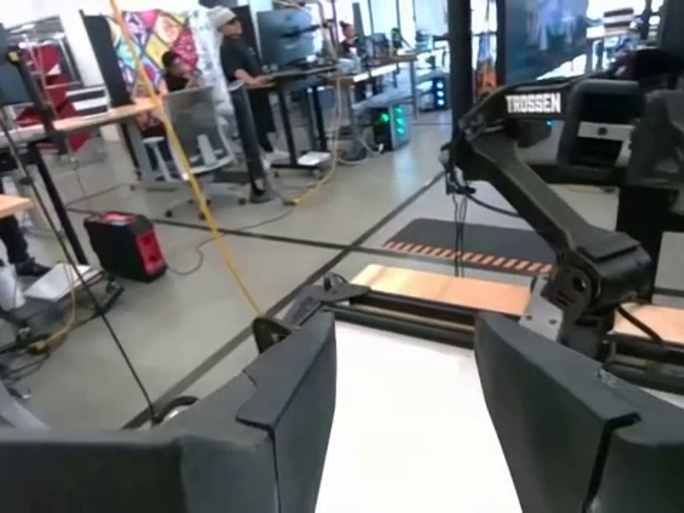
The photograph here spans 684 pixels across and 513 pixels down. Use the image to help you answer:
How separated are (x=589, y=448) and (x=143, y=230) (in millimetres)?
3222

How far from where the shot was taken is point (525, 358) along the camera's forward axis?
79 millimetres

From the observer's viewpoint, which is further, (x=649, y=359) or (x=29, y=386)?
(x=29, y=386)

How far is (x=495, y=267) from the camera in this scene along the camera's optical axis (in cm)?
240.6

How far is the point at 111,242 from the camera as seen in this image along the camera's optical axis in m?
3.058

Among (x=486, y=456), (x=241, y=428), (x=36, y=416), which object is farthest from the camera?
(x=36, y=416)

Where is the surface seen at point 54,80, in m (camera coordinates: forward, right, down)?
(4.128, -2.504, -1.537)

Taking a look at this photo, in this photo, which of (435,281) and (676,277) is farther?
(676,277)

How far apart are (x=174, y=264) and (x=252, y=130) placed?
1355 millimetres

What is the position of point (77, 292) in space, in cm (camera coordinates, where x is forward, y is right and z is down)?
(297.9, -166.8, 23.0)

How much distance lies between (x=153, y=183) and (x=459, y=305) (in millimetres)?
4415

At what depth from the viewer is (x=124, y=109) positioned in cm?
391.7

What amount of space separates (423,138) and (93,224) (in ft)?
11.459

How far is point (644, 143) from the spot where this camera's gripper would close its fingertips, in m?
0.257

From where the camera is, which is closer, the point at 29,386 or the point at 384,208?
the point at 29,386

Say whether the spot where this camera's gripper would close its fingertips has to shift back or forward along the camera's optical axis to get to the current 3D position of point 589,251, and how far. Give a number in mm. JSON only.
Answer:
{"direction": "forward", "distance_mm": 357}

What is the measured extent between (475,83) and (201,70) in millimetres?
3705

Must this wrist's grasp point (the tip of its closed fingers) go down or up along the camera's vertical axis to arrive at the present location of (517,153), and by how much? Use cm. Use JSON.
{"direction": "up", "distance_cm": 15.8}

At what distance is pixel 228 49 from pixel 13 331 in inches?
104.86

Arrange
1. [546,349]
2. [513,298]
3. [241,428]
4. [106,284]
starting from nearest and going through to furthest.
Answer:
[241,428]
[546,349]
[513,298]
[106,284]

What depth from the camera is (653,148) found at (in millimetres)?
272

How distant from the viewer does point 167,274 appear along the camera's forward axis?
3.172 meters

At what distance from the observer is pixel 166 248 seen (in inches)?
142.64

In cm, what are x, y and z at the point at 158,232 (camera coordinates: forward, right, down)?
(395.6, -153.8, -19.8)

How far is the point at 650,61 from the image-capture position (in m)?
0.350

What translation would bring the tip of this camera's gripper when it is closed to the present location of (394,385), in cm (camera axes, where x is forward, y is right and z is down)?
(45.2, 4.8, 13.8)

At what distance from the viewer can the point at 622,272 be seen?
1.495ft
